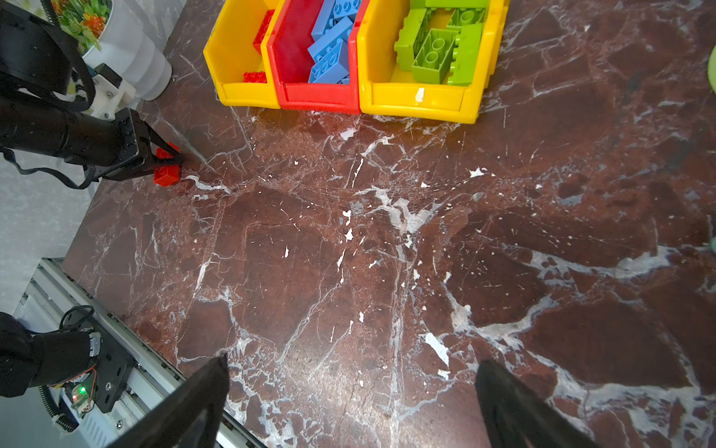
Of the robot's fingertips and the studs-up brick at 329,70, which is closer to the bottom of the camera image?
the robot's fingertips
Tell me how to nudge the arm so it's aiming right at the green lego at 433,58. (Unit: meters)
right: 0.097m; up: 0.116m
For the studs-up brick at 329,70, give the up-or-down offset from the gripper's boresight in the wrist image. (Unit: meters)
up: 0.106m
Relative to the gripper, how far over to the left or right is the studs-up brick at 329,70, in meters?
left: 0.019m
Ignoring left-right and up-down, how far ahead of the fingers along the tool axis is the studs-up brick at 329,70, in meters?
0.286m
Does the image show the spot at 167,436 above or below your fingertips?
below
